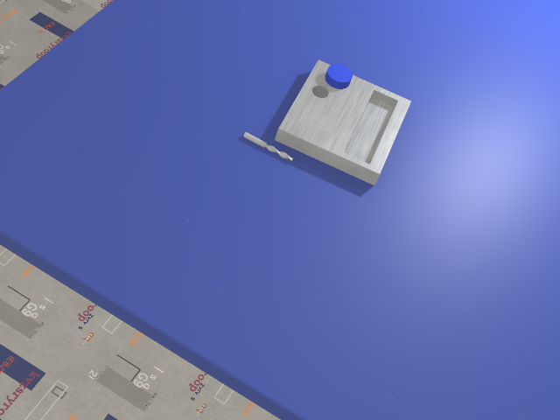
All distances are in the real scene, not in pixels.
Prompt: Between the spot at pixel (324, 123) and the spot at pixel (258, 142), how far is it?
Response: 92mm.

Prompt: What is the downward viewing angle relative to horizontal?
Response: 51 degrees.

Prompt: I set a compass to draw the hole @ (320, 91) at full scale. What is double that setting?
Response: 24mm.

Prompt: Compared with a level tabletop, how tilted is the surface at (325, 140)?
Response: 0 degrees.

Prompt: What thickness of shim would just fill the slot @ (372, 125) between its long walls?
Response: 37mm.

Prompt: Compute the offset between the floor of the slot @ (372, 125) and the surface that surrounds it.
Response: 14mm.

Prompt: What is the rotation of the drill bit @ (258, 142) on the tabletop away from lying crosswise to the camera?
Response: 26 degrees.

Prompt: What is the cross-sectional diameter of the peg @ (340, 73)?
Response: 36mm.

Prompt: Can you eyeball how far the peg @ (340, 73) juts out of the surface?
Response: 13mm.

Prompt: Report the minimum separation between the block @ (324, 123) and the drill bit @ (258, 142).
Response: 15mm.

